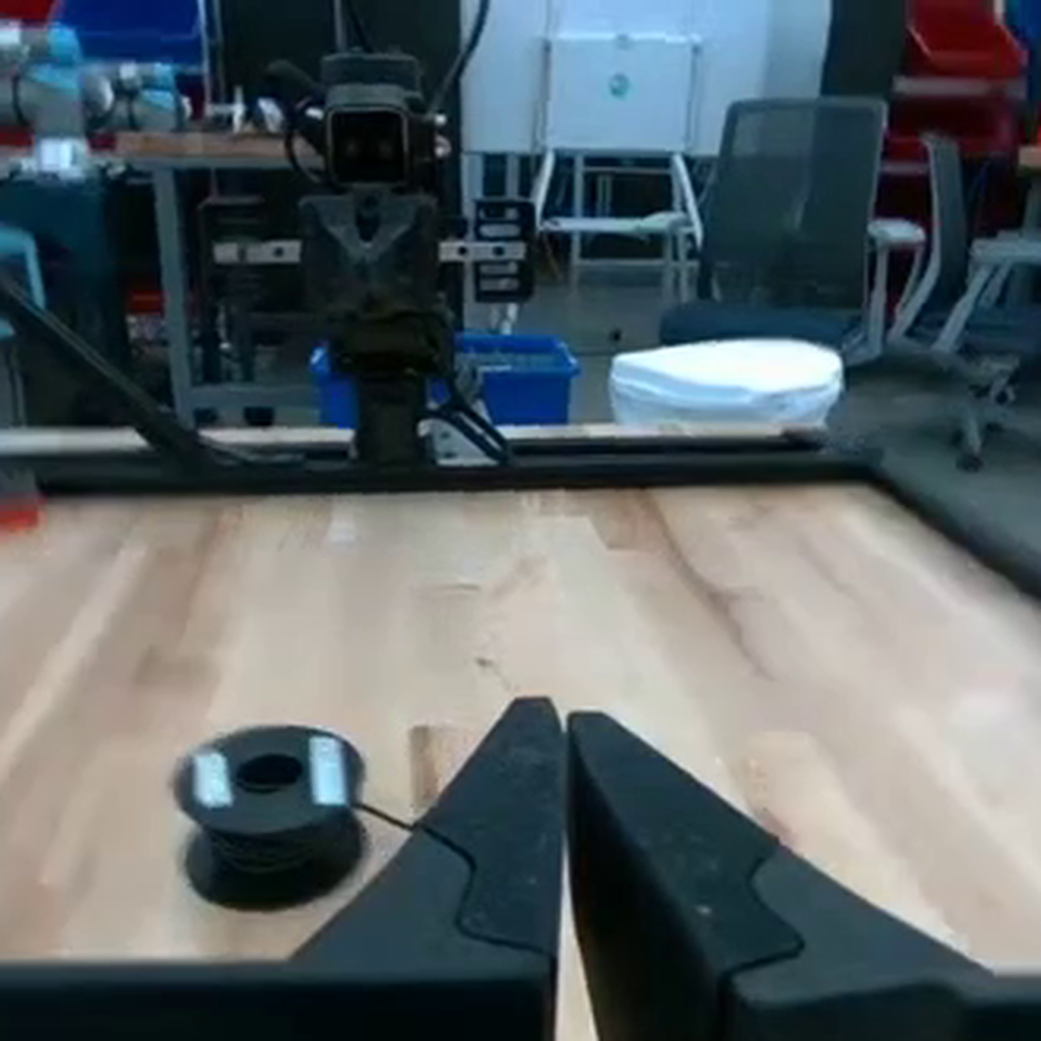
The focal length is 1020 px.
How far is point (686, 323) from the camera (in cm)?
285.4
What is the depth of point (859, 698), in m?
0.48
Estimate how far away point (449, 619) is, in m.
0.56
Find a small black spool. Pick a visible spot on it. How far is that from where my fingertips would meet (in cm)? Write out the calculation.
Where the fingertips would meet: pixel (567, 747), depth: about 10.9 cm
Small black spool: pixel (269, 783), depth: about 37.1 cm
Forward = object depth - fingertip depth = 37.1 - 10.9 = 26.2 cm
Right of the fingertips: about -8.3 cm
Down from the fingertips: about 5.8 cm
Total distance = sqrt(forward^2 + right^2 + down^2) = sqrt(26.2^2 + (-8.3)^2 + 5.8^2) = 28.1 cm
